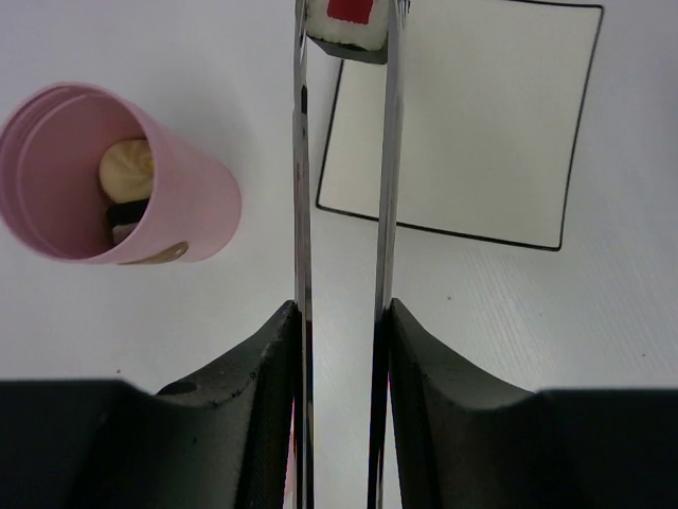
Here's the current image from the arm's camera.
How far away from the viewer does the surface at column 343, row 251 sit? 38 cm from the camera.
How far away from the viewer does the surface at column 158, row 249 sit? 28 cm from the camera.
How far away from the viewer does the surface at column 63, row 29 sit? 41 cm from the camera.
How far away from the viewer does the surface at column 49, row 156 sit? 28 cm from the camera.
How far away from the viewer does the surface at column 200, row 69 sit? 40 cm from the camera.
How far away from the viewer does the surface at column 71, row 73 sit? 40 cm from the camera.
